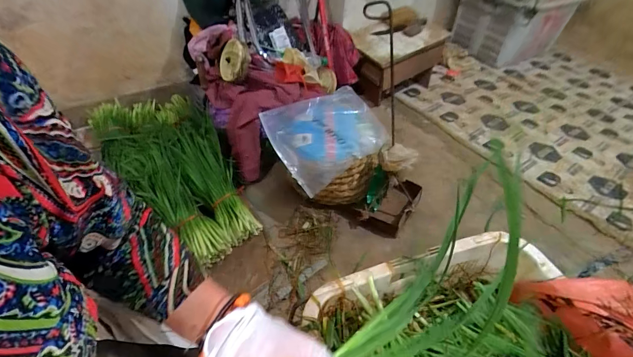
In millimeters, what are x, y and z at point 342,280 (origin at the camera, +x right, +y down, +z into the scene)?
(43, 172, 551)

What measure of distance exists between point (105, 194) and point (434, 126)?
1629 mm

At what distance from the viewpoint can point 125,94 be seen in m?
1.45

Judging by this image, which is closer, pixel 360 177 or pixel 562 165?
pixel 360 177

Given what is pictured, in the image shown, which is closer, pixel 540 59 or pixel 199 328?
pixel 199 328

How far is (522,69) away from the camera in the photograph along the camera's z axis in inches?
85.44

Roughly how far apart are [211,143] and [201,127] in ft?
0.31

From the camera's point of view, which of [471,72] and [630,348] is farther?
[471,72]

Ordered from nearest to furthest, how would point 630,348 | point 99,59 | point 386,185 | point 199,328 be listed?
point 199,328, point 630,348, point 386,185, point 99,59

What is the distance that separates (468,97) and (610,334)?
1.54 metres

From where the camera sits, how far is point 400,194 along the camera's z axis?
121.5 cm

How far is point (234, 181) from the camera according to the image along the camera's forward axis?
119.1 centimetres

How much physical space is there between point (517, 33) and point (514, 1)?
23.2 centimetres

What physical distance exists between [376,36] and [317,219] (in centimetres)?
108.0

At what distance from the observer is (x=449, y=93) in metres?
1.86

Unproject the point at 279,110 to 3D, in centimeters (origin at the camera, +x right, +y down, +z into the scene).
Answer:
(-12.3, -22.9, 109.5)

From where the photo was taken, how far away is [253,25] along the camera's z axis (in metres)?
1.22

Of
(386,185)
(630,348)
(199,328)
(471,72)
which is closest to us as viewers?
(199,328)

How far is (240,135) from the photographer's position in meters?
1.13

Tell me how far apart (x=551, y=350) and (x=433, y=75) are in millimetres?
1802

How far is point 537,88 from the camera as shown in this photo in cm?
193.9

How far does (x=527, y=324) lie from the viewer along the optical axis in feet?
2.02

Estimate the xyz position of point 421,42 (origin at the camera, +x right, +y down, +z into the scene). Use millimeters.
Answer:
(520, -672, 1615)
